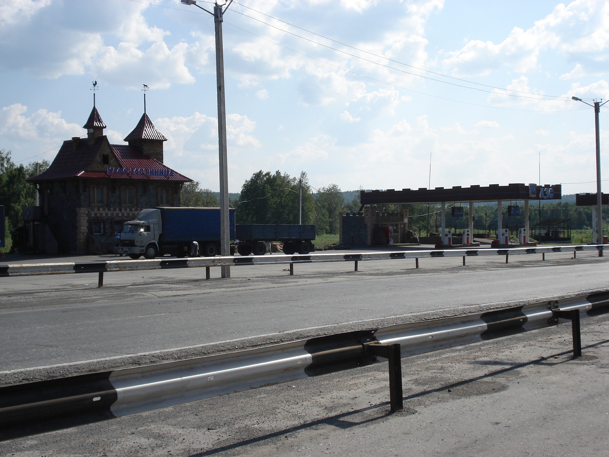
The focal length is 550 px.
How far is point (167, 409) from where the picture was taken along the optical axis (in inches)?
199

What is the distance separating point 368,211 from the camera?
5394cm

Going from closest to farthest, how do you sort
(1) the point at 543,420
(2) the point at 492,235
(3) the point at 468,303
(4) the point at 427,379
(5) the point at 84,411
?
(5) the point at 84,411 < (1) the point at 543,420 < (4) the point at 427,379 < (3) the point at 468,303 < (2) the point at 492,235

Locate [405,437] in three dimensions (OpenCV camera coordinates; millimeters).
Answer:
(777, 1603, 4199)

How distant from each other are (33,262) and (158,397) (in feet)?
113

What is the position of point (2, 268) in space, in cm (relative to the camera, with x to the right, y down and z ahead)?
(-710, 95, 1288)

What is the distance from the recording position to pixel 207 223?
3688 cm

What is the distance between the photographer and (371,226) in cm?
5391

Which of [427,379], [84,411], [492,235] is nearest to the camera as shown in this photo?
[84,411]

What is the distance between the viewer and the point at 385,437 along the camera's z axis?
418 centimetres

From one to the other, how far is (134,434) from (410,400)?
2.49 meters

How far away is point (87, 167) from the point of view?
4338cm

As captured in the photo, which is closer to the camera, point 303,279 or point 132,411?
point 132,411

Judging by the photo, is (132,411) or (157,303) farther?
(157,303)

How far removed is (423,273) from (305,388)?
14218 millimetres

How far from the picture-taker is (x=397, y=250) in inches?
1805

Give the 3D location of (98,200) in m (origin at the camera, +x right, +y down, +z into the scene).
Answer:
(-16.55, -2.26, 43.91)

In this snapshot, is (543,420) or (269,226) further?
(269,226)

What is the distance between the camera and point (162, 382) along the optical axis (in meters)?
3.53

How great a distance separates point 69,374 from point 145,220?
3009cm

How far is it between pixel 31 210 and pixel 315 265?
99.2ft

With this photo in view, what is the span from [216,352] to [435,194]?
46205 millimetres

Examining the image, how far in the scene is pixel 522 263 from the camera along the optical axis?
2525 cm
